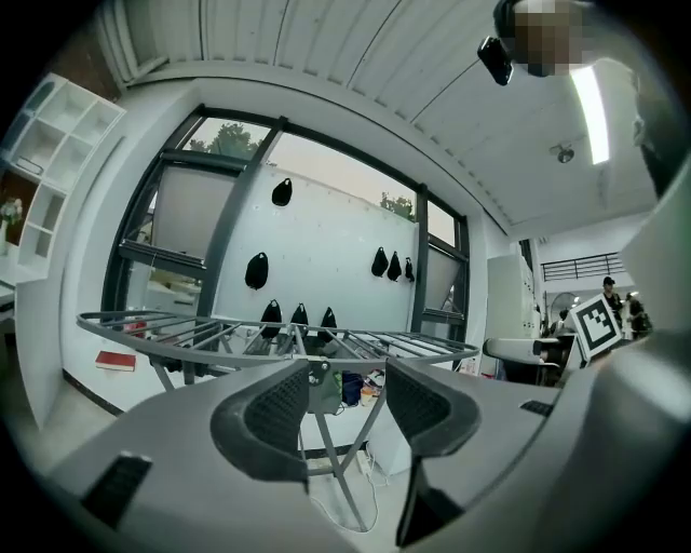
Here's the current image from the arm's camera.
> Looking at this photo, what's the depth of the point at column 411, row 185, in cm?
169.4
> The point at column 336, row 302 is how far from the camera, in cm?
123.1
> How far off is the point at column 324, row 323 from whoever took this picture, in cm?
114.6
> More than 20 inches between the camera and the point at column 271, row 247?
Yes
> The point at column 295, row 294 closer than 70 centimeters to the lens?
No
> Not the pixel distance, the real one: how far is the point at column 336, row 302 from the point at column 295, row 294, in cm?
31.3
